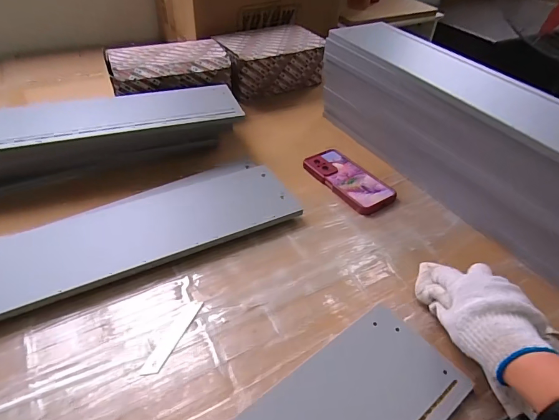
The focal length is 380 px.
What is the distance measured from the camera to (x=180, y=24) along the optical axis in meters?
1.003

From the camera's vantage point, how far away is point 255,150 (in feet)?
2.460

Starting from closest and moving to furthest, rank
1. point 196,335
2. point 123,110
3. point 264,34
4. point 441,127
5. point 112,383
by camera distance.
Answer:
point 112,383 → point 196,335 → point 441,127 → point 123,110 → point 264,34

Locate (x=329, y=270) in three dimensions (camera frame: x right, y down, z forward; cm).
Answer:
(6.9, 8.3, 52.6)

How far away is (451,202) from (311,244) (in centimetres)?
25.5

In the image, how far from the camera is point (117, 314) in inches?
18.15

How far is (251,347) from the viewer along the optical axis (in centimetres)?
43.3

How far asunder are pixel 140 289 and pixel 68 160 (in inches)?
16.02

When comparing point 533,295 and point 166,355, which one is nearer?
point 166,355

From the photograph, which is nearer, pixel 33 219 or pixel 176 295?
pixel 176 295

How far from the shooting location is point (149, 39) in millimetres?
1475

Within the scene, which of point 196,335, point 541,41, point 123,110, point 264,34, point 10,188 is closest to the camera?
point 196,335

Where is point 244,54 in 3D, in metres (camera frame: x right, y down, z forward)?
(-0.077, -0.338, 0.837)

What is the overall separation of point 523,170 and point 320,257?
0.945 ft

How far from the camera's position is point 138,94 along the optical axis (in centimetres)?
77.7

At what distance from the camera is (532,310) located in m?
0.380

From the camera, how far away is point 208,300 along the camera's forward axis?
48.0 centimetres

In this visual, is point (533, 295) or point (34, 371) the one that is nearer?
point (34, 371)

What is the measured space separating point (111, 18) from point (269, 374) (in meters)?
1.440

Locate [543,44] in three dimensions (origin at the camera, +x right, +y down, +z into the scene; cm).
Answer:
(89.5, -56.0, 130.3)

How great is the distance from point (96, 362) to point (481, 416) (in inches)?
16.09

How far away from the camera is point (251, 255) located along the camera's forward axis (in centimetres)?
53.8

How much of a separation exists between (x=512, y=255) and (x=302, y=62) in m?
0.615
